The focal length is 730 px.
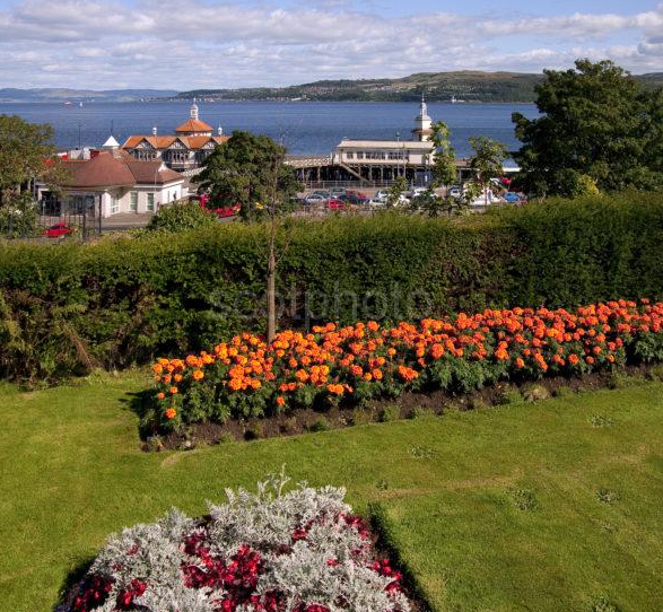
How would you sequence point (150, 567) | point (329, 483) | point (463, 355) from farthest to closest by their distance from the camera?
point (463, 355), point (329, 483), point (150, 567)

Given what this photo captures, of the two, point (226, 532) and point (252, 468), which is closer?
point (226, 532)

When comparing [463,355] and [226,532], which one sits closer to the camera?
[226,532]

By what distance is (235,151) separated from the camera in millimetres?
37430

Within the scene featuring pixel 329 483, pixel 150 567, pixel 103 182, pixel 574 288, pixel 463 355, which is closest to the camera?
pixel 150 567

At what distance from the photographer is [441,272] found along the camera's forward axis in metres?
11.5

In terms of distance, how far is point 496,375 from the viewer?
9.71 meters

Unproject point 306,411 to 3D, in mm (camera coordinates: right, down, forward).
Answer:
(-310, 1314, 9035)

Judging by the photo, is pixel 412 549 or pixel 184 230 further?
pixel 184 230

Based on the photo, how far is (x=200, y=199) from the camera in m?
41.2

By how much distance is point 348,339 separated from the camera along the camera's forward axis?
9.99m

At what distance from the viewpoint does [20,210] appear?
2869 centimetres

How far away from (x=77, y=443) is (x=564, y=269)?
801 cm

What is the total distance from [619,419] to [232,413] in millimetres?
4799

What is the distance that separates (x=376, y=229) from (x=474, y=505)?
16.9ft

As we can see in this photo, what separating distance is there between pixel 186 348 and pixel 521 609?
21.3 ft

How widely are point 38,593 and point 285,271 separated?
19.8 feet

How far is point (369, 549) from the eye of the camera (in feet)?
19.7

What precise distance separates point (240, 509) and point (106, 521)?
68.6 inches

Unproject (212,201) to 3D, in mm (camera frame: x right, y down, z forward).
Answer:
(-6017, -5298, 36758)

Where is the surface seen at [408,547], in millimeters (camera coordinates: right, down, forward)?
(663, 2085, 6292)

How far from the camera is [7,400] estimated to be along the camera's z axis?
383 inches

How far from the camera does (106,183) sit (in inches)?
1950
